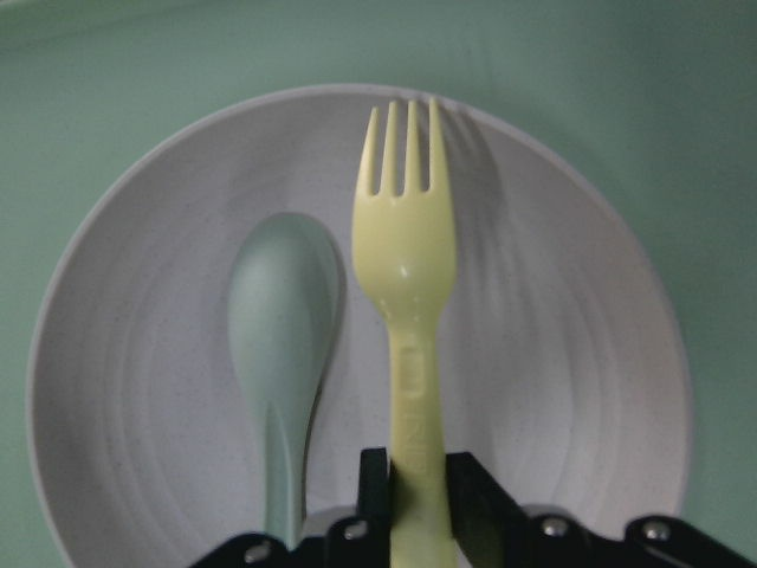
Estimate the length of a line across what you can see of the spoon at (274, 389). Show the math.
Real size ~ 9.9 cm
Edges: (264, 505), (291, 213)
Size in the image = sqrt((291 - 264)**2 + (505 - 213)**2) = 293 px
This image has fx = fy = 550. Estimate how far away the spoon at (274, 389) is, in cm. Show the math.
Depth = focal length * real size / size in the image = 550 * 9.9 / 293 = 18.6 cm
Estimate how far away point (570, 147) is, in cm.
17.9
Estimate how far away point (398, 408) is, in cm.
14.9
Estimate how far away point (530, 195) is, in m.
0.16
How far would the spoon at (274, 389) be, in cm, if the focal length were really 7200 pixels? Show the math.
Depth = focal length * real size / size in the image = 7200 * 9.9 / 293 = 243.3 cm
